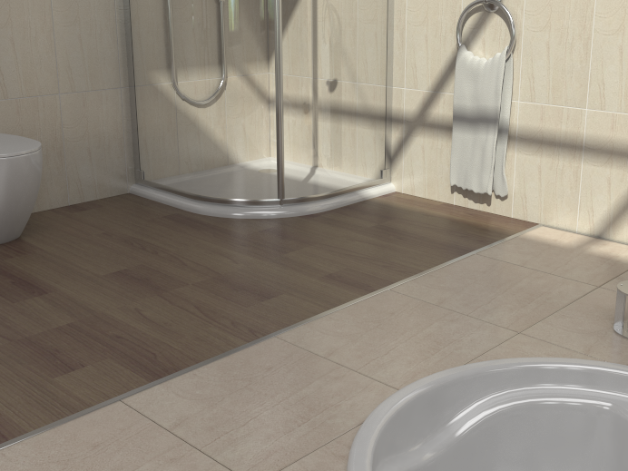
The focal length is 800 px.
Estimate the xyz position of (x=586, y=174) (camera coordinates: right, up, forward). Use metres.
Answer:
(1.08, 0.24, 3.13)

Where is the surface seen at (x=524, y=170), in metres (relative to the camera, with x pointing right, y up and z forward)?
(0.88, 0.27, 3.33)

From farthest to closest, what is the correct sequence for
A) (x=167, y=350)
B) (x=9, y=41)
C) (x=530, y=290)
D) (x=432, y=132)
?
1. (x=432, y=132)
2. (x=9, y=41)
3. (x=530, y=290)
4. (x=167, y=350)

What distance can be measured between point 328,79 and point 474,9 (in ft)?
2.24

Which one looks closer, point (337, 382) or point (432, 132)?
point (337, 382)

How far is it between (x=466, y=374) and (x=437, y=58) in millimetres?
1866

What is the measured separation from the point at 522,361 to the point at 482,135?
1476mm

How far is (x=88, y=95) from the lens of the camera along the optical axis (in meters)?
3.62

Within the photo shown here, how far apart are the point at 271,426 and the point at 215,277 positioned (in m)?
1.00

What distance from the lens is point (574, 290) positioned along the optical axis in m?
2.62

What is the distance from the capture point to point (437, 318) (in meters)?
2.42

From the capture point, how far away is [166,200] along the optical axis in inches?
145

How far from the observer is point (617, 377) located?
205 centimetres

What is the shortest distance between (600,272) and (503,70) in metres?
0.94

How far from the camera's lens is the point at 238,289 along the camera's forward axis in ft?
8.75

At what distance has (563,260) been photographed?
9.51 ft

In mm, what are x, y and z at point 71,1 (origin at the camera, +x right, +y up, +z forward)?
(-1042, 1007, 3461)

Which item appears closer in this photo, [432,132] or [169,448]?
[169,448]

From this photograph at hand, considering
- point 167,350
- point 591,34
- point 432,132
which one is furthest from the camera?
point 432,132

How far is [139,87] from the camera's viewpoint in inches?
145

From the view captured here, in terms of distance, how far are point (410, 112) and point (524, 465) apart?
197cm

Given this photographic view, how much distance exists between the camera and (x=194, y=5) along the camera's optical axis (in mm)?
3291
